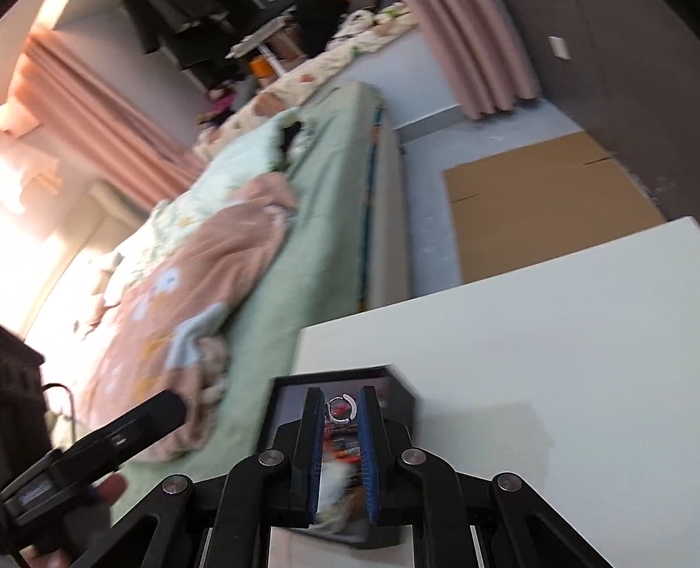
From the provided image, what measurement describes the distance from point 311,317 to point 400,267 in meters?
0.424

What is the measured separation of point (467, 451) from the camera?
0.597ft

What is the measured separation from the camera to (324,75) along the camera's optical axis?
1355 millimetres

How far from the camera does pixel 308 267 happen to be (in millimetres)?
457

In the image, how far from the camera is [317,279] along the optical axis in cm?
43.9

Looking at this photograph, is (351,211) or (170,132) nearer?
(351,211)

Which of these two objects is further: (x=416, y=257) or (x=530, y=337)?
(x=416, y=257)

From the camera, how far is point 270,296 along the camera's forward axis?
45.1 centimetres

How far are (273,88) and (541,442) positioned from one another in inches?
70.90

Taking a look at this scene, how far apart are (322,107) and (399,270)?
2.860ft

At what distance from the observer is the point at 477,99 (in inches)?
48.11

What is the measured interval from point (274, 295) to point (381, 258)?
0.974 ft

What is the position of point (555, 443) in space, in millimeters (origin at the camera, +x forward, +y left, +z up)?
(151, -135, -98)

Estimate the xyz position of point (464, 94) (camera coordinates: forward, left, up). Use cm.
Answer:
(120.2, -53.3, 89.7)

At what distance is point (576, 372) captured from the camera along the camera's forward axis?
6.73 inches

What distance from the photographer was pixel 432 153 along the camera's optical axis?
55.07 inches

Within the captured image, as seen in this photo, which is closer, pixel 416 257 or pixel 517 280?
pixel 517 280

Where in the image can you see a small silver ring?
[340, 408]
